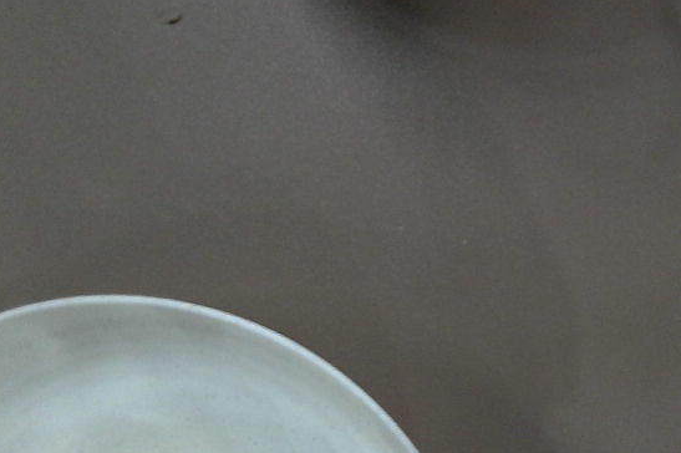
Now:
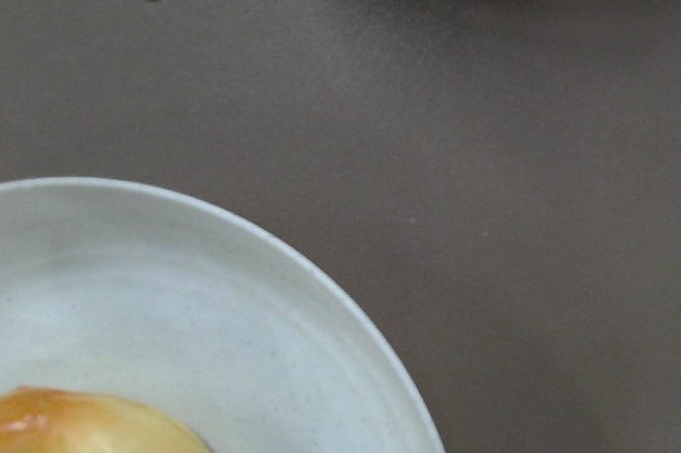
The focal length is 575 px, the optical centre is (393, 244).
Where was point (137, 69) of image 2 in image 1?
[153, 85]
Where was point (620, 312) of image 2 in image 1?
[581, 312]
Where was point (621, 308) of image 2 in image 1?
[582, 307]
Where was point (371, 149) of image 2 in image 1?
[365, 164]
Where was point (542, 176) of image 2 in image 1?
[515, 191]
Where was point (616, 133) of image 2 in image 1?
[580, 155]
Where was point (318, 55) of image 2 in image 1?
[319, 78]
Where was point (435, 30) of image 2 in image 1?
[424, 60]
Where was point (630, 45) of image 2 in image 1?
[594, 78]
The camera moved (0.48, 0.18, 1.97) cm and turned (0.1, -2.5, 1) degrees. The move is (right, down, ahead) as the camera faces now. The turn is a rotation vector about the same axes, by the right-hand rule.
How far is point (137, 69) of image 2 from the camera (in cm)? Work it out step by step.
In image 1: (153, 85)
Lens distortion: small
Corrected for the turn = (153, 85) rotated by (-0.1, 2.5, -1) degrees = (179, 93)
Disparity in x = 179 - 137 = 42 px
Pixels from centre = 179 - 393 = -214 px
Depth = (focal length × move right - pixels from centre × move ahead) / disparity = (575 × 0.48 - (-214) × 1.97) / 42 = (276 - (-421.58)) / 42 = 697.58 / 42 = 16.6 cm
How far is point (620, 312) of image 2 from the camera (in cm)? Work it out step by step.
In image 1: (581, 312)
Lens distortion: small
Corrected for the turn = (581, 312) rotated by (-0.1, 2.5, -1) degrees = (610, 311)
Disparity in x = 610 - 620 = -10 px
Pixels from centre = 610 - 393 = 217 px
Depth = (focal length × move right - pixels from centre × move ahead) / disparity = (575 × 0.48 - 217 × 1.97) / (-10) = (276 - 427.49) / (-10) = -151.49 / (-10) = 15.1 cm
